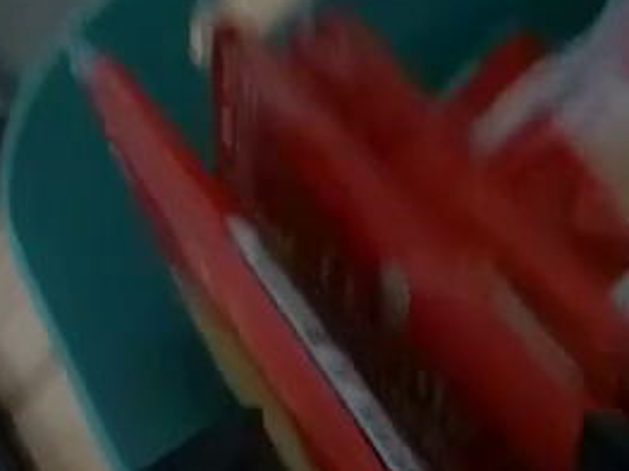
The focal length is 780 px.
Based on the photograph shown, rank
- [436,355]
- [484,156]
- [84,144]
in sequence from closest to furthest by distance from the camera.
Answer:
[436,355], [484,156], [84,144]

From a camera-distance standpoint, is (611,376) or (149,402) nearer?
(611,376)

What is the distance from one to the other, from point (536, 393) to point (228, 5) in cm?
16.4

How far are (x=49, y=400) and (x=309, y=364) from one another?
22.0cm

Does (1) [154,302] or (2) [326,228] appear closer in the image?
(2) [326,228]

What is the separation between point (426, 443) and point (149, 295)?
0.089 m

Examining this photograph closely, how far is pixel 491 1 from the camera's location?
26.4 centimetres

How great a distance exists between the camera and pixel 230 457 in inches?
3.35

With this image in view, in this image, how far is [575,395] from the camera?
0.107m

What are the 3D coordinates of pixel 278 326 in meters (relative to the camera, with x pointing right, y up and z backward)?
(-0.006, -0.015, -0.125)

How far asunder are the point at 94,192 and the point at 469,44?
0.143 metres

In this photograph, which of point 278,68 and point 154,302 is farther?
point 154,302

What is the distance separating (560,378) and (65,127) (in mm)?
148

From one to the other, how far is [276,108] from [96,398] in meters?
0.066

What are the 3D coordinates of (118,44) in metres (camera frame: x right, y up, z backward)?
(-0.053, 0.052, -0.222)

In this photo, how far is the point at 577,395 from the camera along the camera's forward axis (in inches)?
4.23

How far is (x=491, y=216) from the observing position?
6.29 inches

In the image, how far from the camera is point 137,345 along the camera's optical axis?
17.4cm

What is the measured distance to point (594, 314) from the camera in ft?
0.460

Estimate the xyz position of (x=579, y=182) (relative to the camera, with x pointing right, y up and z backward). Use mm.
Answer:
(59, 12, -171)

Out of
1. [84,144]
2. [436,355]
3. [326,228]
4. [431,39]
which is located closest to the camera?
[436,355]

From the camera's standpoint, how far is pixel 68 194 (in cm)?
19.7

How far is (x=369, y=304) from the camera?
0.453 ft
